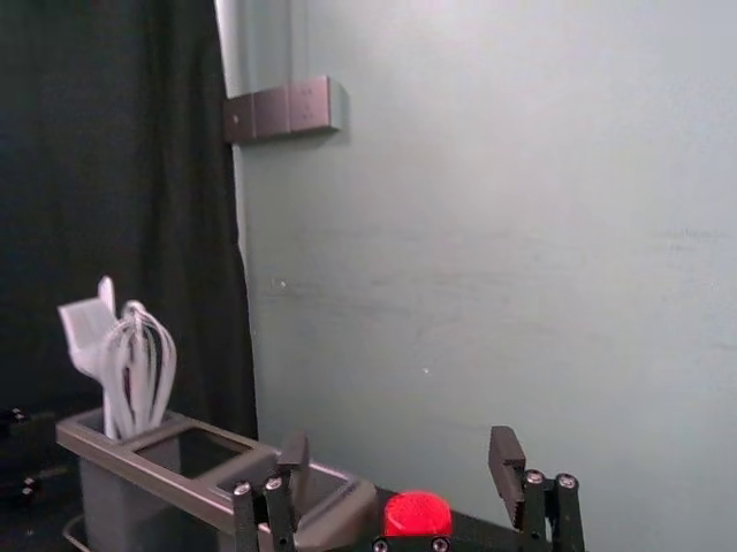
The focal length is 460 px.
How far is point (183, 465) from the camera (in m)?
0.275
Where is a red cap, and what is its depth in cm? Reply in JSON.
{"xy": [417, 513], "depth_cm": 19.9}
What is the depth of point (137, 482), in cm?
26.1
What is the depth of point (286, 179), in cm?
91.2
